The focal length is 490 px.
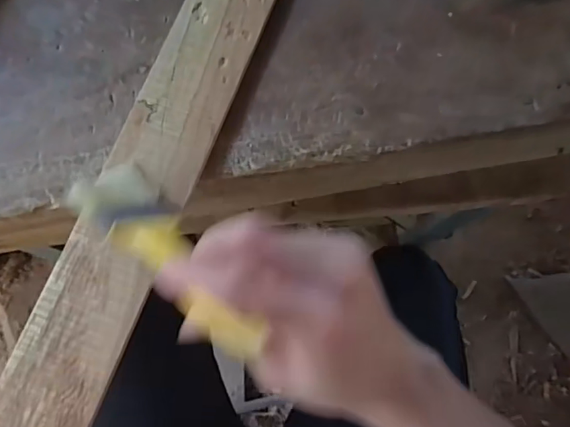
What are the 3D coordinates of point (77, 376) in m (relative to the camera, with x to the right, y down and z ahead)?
(-0.127, 0.100, 0.300)

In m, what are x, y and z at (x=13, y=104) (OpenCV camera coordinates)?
(-0.195, -0.079, 0.345)

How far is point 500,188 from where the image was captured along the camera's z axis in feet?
1.515

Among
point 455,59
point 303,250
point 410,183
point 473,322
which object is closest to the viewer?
point 303,250

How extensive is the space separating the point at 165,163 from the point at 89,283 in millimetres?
93

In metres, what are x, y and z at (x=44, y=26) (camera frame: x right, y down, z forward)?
(-0.180, -0.140, 0.358)

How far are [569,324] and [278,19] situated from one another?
0.977m

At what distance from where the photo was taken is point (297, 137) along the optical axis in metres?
0.353

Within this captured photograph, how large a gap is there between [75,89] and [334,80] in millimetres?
189

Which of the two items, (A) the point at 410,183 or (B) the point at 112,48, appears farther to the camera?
(A) the point at 410,183

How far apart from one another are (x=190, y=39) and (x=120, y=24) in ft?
0.188

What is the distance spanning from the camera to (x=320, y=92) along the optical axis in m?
0.360

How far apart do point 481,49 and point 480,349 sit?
84.5cm

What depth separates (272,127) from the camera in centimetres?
35.3

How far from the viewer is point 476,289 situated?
3.587 ft

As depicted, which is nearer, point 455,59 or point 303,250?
point 303,250

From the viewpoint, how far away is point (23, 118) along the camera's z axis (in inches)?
13.52

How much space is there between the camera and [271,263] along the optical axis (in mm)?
230

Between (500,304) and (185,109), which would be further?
(500,304)

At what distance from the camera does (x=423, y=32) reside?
376mm

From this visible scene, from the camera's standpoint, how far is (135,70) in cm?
35.6

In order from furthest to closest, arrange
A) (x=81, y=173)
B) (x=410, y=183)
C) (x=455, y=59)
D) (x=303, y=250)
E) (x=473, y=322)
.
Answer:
(x=473, y=322)
(x=410, y=183)
(x=455, y=59)
(x=81, y=173)
(x=303, y=250)

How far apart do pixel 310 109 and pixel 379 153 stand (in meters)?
0.059
